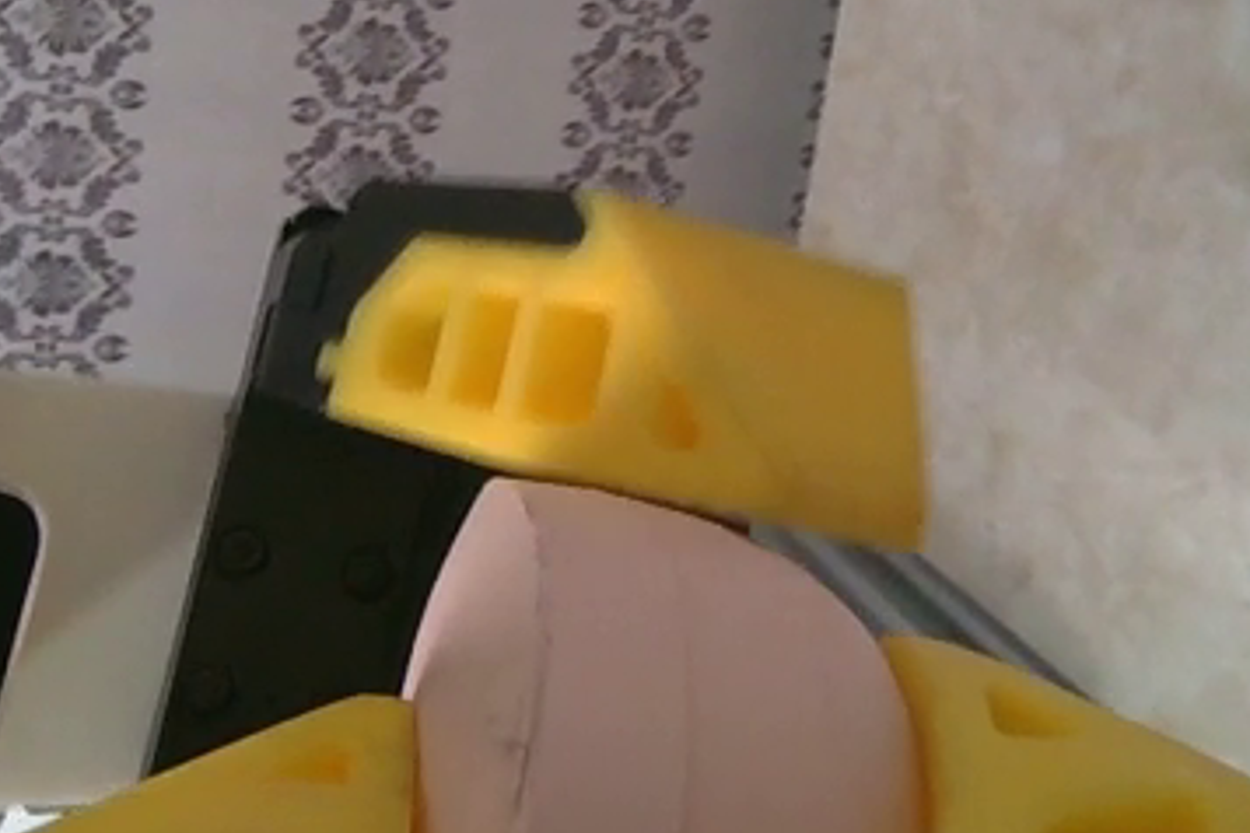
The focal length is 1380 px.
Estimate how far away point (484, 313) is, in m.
0.129
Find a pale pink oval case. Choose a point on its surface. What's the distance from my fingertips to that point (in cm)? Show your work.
Where the fingertips would meet: at (647, 752), depth: about 9.3 cm
Pale pink oval case: at (674, 796), depth: about 7.2 cm
Forward = object depth - fingertip depth = 7.2 - 9.3 = -2.1 cm
Right of the fingertips: about 0.1 cm
Down from the fingertips: about -0.6 cm
Total distance = sqrt(forward^2 + right^2 + down^2) = sqrt((-2.1)^2 + 0.1^2 + (-0.6)^2) = 2.2 cm
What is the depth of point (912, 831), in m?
0.073
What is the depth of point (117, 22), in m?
0.606
